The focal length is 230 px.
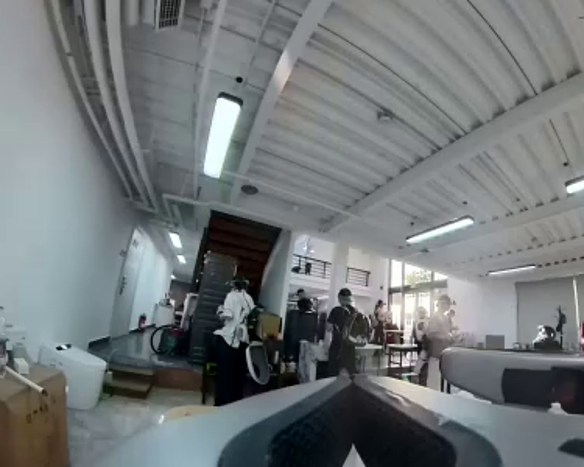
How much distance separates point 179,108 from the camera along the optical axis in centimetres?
216.3

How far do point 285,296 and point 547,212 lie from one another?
4.14m

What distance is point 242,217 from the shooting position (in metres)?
4.13

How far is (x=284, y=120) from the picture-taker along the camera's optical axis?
7.080 feet

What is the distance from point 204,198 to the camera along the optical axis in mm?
3686

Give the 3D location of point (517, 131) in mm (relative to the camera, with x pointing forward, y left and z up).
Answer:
(1272, -1697, 886)

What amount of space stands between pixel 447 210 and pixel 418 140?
5.063 ft

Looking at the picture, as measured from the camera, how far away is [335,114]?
1972mm

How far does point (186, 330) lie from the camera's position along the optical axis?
12.081 ft

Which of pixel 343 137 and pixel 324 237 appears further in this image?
pixel 324 237

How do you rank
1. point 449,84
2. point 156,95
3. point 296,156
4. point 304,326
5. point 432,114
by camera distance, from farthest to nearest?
point 304,326
point 296,156
point 156,95
point 432,114
point 449,84

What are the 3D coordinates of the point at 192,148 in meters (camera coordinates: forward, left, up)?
(2.745, 1.184, 0.998)

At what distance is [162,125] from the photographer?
241.4 centimetres

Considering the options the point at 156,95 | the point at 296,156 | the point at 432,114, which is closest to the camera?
the point at 432,114

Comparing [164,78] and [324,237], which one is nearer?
[164,78]

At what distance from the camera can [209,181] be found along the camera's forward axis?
3.42 meters

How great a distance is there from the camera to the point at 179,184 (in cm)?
356.4

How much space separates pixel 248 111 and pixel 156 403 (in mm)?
3058

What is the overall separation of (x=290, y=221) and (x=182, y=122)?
2109 mm

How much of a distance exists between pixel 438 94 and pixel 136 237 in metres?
4.93

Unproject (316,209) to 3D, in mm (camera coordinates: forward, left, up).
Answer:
(3734, -386, 387)

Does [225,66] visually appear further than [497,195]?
No

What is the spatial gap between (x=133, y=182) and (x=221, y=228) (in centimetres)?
156.1
